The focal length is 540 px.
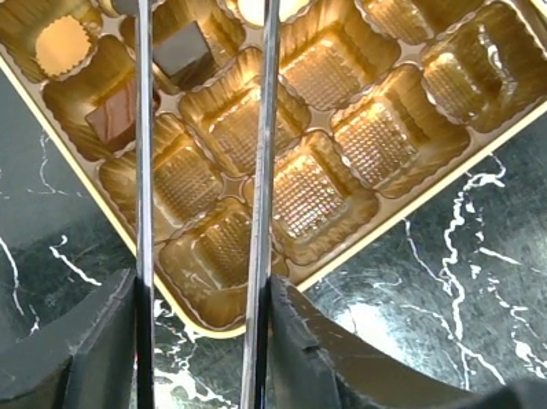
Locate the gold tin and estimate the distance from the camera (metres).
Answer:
(484, 39), 0.240 metres

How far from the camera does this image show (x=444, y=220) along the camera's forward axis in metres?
0.26

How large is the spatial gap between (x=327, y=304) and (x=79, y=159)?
0.13 m

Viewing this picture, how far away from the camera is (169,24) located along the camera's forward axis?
234 mm

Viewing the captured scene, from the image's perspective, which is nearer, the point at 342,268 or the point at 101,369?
the point at 101,369

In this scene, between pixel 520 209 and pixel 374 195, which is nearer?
pixel 374 195

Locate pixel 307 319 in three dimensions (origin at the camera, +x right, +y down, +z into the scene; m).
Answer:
(0.007, 0.024, 0.112)

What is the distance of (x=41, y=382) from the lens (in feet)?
0.23

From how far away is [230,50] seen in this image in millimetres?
254

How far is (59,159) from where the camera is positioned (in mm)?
269

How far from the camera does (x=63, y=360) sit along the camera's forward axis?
3.20 inches

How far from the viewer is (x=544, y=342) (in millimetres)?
258

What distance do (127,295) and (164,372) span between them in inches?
5.80

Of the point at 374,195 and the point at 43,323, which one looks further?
the point at 43,323

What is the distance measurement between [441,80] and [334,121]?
65 millimetres

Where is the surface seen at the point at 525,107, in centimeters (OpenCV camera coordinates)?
(9.7, -3.7, 21.9)

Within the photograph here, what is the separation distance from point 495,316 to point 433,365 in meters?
0.04

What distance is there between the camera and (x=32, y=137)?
0.27 metres
